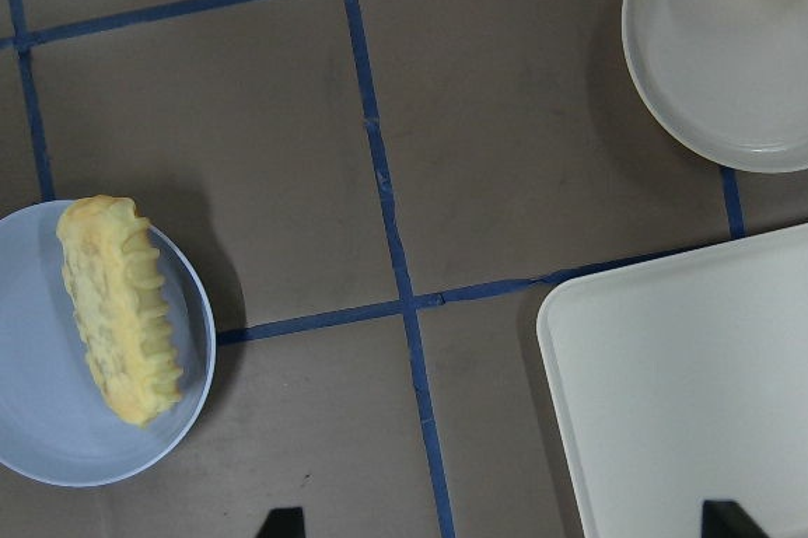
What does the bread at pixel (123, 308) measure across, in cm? around 6.1cm
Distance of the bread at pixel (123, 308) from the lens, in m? around 0.412m
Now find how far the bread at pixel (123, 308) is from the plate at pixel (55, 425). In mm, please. around 136mm
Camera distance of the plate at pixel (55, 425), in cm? around 47.5cm
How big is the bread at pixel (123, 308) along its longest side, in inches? around 6.1in
